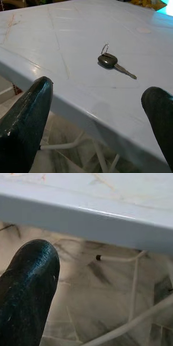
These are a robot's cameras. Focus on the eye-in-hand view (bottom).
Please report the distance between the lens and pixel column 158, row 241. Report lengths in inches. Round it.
10

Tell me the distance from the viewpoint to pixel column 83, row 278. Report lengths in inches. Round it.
42

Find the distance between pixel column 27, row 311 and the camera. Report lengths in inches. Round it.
3

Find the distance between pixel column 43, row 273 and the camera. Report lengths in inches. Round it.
3

